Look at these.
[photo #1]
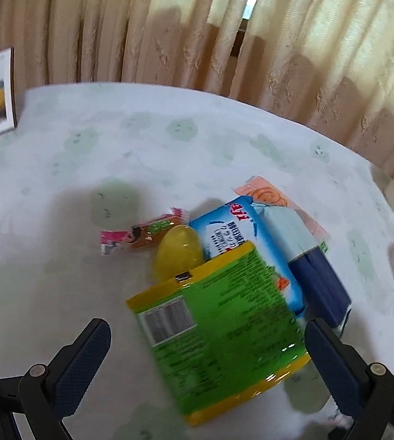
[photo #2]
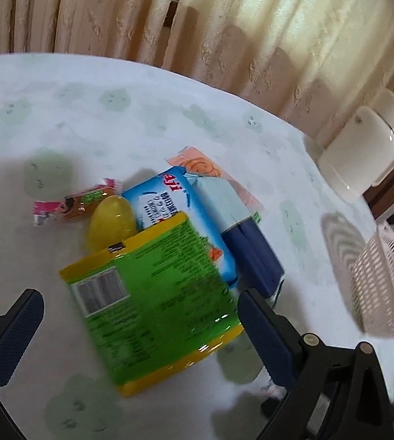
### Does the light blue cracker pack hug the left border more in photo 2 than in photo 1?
yes

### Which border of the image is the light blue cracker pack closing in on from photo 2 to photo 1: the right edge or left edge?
right edge

